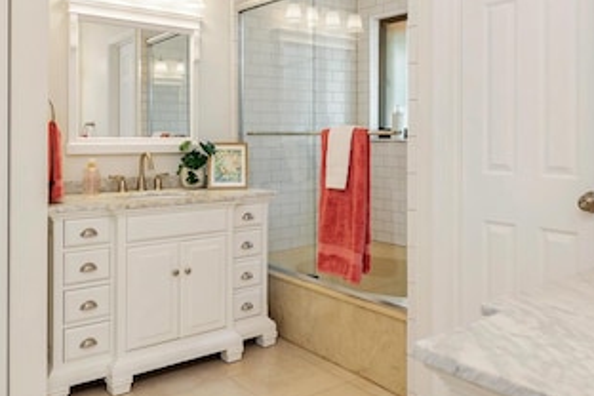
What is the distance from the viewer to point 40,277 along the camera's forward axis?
245cm

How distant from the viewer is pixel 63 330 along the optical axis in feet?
8.86

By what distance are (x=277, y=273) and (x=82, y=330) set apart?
1.14 metres

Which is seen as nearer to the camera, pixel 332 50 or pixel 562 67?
pixel 562 67

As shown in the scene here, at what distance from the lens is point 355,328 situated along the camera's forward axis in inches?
115

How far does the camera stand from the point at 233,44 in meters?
3.65

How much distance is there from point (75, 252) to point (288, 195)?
137cm

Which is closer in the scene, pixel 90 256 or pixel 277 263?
pixel 90 256

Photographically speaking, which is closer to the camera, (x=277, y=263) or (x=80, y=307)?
(x=80, y=307)

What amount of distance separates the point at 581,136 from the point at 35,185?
2061 mm

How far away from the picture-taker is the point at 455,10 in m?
2.20

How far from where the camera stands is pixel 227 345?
3.13 m

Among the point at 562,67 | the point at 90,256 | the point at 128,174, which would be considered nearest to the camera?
the point at 562,67

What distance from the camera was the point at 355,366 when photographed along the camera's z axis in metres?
2.94

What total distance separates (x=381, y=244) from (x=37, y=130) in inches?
79.3

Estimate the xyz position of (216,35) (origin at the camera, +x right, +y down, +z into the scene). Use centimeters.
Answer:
(-50, -103, 358)

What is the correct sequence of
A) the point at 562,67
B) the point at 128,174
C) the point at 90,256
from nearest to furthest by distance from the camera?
the point at 562,67 < the point at 90,256 < the point at 128,174

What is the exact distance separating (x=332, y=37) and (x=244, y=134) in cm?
83

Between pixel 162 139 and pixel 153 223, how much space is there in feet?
2.38

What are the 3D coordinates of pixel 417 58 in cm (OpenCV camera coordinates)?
(51, -59, 233)

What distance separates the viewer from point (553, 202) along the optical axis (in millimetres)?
1982

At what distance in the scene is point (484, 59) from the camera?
2128 mm

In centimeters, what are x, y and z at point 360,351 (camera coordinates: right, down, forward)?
(32, 74, 290)
